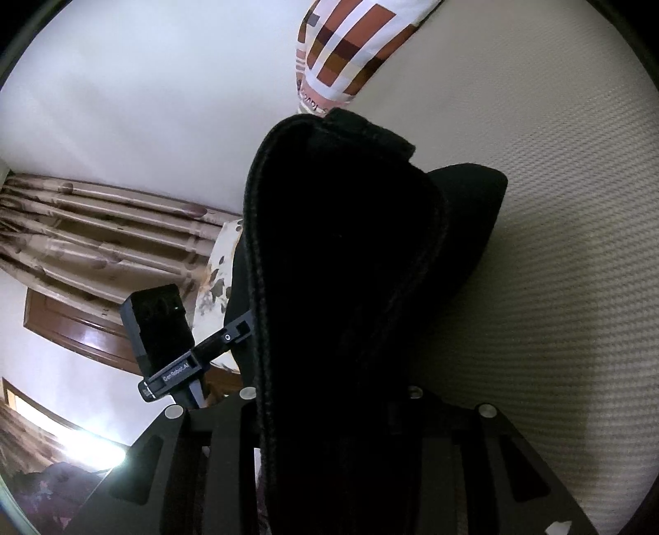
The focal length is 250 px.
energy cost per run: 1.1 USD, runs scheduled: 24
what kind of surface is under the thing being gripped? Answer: It's a beige, textured fabric surface, like upholstery or a bed cover.
In this picture, how far from the camera is the point at 118,246? Answer in mm. Roughly is fine. Digits only. Answer: 983
Going by depth from the camera, is the point at 195,240 the nearer one relative to the point at 211,289? Answer: no
Am I right that the point at 393,122 is closer to the camera than the point at 148,410, or not? Answer: yes
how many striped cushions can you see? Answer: There is one striped cushion.
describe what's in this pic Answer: A gripper is at a black folded fabric item on a beige textured surface, with a striped cushion, a white patterned cloth and curtains around it in a tilted indoor view.
Give me the depth of the leaf-patterned white cloth @ 218,280. Answer in mm. Roughly is fine. Digits only. Answer: 930
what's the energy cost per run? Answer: The energy cost is 1.1 USD per run.
